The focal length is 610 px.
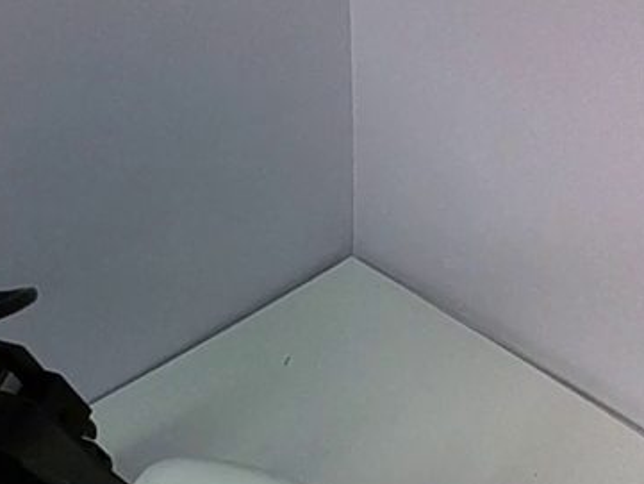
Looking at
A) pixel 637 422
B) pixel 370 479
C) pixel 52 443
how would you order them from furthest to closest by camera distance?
pixel 637 422 → pixel 370 479 → pixel 52 443

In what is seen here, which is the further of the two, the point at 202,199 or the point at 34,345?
the point at 202,199

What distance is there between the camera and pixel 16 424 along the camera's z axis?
0.561ft

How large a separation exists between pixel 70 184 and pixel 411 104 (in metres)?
0.38

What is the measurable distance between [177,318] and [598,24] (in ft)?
1.72

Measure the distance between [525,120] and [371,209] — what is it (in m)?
0.27

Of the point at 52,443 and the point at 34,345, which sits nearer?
the point at 52,443

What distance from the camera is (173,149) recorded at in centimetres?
58.2

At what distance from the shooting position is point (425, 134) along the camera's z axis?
0.68 meters

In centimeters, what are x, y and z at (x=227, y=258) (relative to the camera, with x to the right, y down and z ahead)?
(-10.8, 1.8, 69.3)

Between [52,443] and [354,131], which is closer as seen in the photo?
[52,443]

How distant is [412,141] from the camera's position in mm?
694

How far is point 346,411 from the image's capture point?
2.048ft

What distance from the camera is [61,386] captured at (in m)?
0.20

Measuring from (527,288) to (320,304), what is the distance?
25.7 centimetres

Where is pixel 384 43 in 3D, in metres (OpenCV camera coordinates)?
(0.073, -0.218, 0.658)

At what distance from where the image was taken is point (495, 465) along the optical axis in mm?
564

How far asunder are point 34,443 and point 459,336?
60.6 cm

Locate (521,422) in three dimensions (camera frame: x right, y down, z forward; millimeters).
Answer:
(214, 185, 606)

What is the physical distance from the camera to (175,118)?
1.865ft

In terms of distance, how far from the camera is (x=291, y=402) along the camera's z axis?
25.06 inches

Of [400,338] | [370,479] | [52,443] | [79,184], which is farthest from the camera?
[400,338]

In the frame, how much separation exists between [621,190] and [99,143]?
0.48 meters
